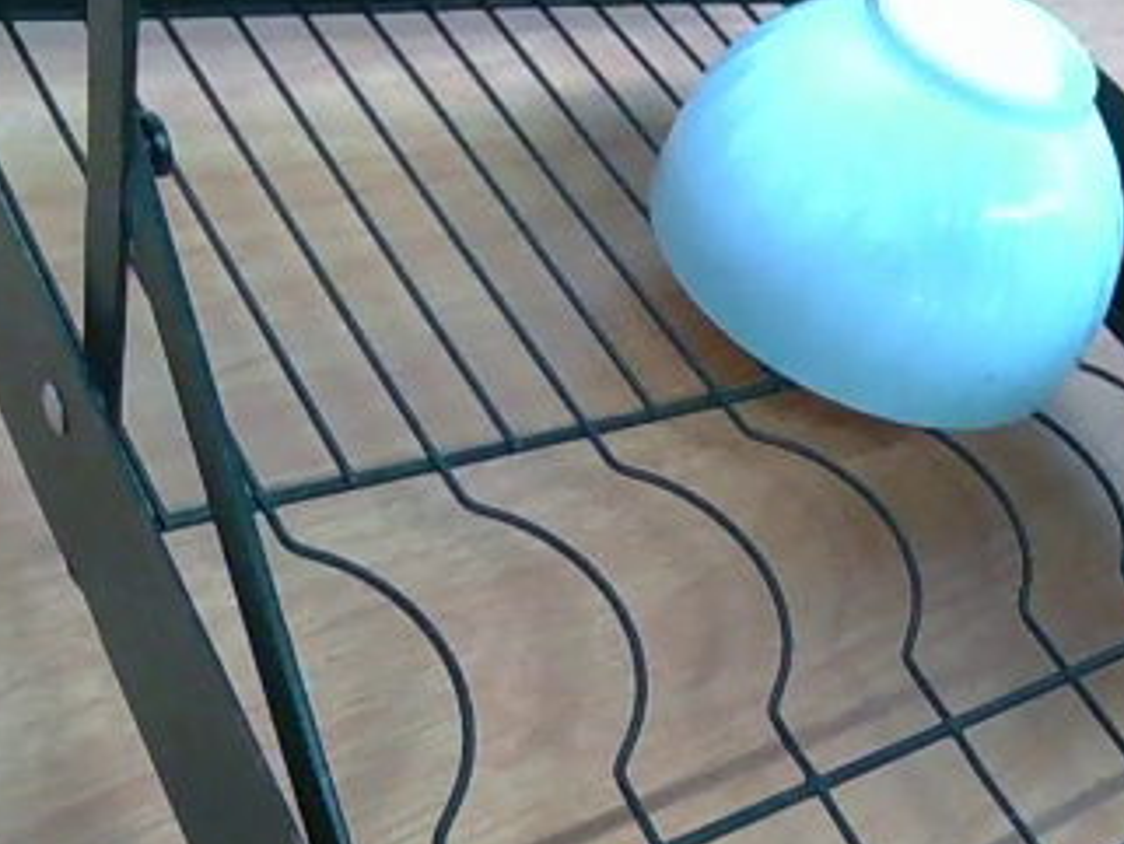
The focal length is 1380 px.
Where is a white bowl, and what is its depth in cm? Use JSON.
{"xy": [887, 197], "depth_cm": 29.0}
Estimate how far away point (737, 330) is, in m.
0.317
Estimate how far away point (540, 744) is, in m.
0.263
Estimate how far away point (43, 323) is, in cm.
20.5
